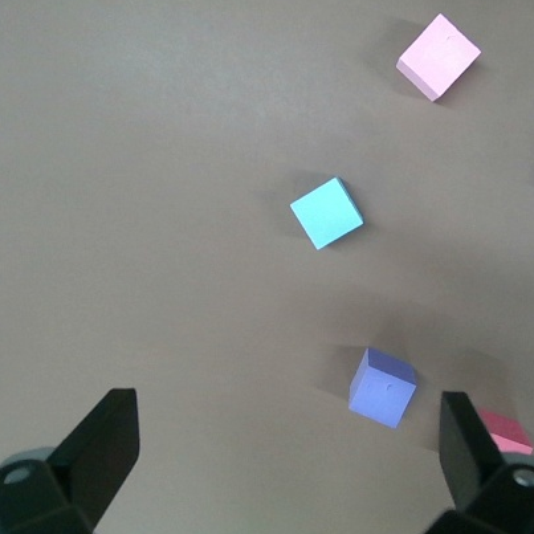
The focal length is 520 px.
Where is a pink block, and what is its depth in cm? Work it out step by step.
Location: (441, 54)
Endpoints: (414, 82), (460, 33)
Size in the image = √((460 − 414)² + (82 − 33)²) = 67 px
Real size ≈ 6.8 cm
Depth = focal length × real size / size in the image = 520 × 6.8 / 67 = 52.8 cm
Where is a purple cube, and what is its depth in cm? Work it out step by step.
Location: (383, 386)
Endpoints: (369, 417), (395, 357)
Size in the image = √((395 − 369)² + (417 − 357)²) = 65 px
Real size ≈ 7.8 cm
Depth = focal length × real size / size in the image = 520 × 7.8 / 65 = 62.4 cm
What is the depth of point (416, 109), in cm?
61.0
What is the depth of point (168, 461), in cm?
69.3
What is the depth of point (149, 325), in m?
0.67
